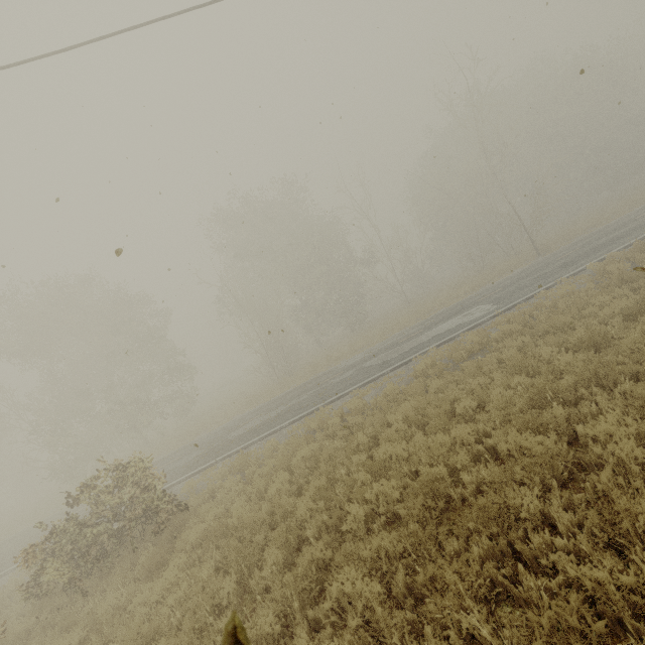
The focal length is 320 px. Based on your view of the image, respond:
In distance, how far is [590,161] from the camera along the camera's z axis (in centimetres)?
3394

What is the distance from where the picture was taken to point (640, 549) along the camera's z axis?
10.7ft

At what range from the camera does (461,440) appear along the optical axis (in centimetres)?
646

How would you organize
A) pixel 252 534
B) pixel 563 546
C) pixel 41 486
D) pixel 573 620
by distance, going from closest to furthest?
pixel 573 620 → pixel 563 546 → pixel 252 534 → pixel 41 486

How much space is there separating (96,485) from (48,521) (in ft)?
49.7

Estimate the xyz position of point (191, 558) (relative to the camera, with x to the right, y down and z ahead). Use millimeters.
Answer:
(-2936, 5316, 7254)

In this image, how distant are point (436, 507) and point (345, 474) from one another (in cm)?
272

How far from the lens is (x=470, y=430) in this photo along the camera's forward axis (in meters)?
6.34

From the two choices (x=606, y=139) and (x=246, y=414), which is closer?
(x=246, y=414)

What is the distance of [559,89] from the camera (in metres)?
34.7

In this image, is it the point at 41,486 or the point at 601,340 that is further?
the point at 41,486

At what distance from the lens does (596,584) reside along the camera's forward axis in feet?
10.2

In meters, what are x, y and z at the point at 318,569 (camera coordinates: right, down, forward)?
(-0.06, 3.94, 5.13)

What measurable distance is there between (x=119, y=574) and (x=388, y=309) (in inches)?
1352

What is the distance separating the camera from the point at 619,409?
4914 mm

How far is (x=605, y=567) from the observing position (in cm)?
320

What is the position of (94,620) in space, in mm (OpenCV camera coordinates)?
(-4847, 6323, 6848)

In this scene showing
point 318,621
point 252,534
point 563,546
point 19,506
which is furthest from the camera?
point 19,506

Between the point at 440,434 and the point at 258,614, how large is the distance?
4365mm

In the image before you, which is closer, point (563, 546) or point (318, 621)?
point (563, 546)
